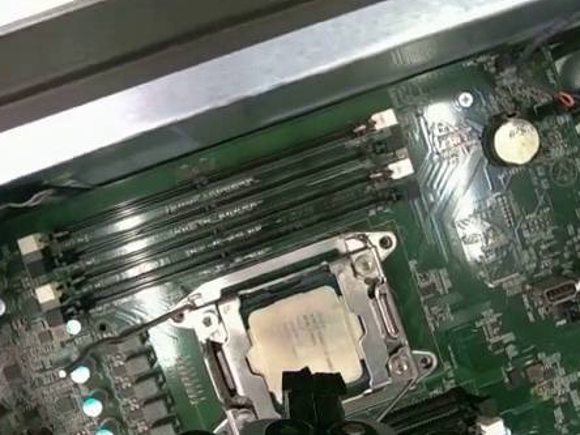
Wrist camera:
I'd like the distance from the camera to the point at 426,199. Report lengths in cm. Roughly is fine. Don't use digits. Answer: twenty-three centimetres
I'd like the distance from the camera to the point at 231,153. Report lengths in cm. Roughly is fine. Don't use digits. Answer: twenty-two centimetres
I'd like the distance from the camera to the point at 380,416. Report lengths in cm. Roughly is fine. Don't use digits. Answer: twenty-three centimetres
I'd like the distance from the camera to the point at 67,68. Report lengths in cm. Roughly is fine. Don't use digits. Answer: seven centimetres
I'd like the distance from the camera to the point at 358,37. Report lengths in cm. Roughly is fine. Don't use digits. Answer: seven centimetres
